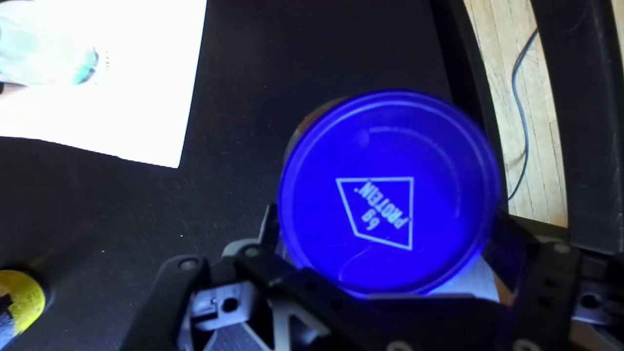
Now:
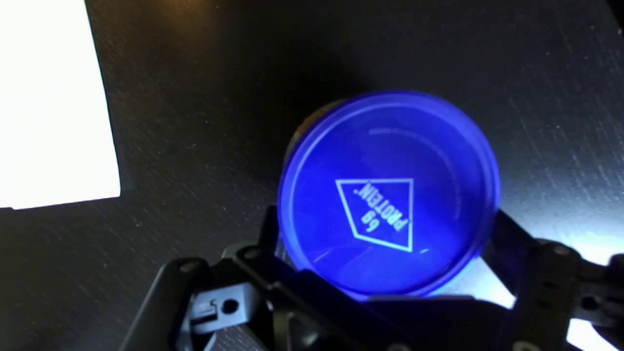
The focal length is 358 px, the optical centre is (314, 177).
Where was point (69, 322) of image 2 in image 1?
[112, 233]
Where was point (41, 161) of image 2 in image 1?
[138, 135]
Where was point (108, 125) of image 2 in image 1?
[184, 127]
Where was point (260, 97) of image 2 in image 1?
[271, 137]
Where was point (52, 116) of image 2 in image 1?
[155, 113]
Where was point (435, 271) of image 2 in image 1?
moved
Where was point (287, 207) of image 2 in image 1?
moved
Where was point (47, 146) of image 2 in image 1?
[146, 128]
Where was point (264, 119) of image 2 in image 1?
[270, 150]
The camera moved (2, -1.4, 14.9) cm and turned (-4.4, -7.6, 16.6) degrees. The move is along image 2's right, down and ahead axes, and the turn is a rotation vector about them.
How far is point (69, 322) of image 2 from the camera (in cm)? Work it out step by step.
Same point in image 1: (112, 233)
Lens distortion: small
With the camera's turn undone = (112, 233) rotated by (4.4, 7.6, -16.6) degrees = (191, 248)
Disparity in x = 191 - 69 = 122 px
Pixels from centre = 191 - 314 = -123 px
Depth = (focal length * move right - pixels from centre * move ahead) / disparity = (358 * 2 - (-123) * 14.9) / 122 = (716 - (-1832.7)) / 122 = 2548.7 / 122 = 20.9 cm
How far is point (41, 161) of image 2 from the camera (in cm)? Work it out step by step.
Same point in image 1: (138, 135)
Lens distortion: small
With the camera's turn undone = (138, 135) rotated by (4.4, 7.6, -16.6) degrees = (184, 153)
Disparity in x = 184 - 41 = 143 px
Pixels from centre = 184 - 314 = -130 px
Depth = (focal length * move right - pixels from centre * move ahead) / disparity = (358 * 2 - (-130) * 14.9) / 143 = (716 - (-1937)) / 143 = 2653 / 143 = 18.6 cm
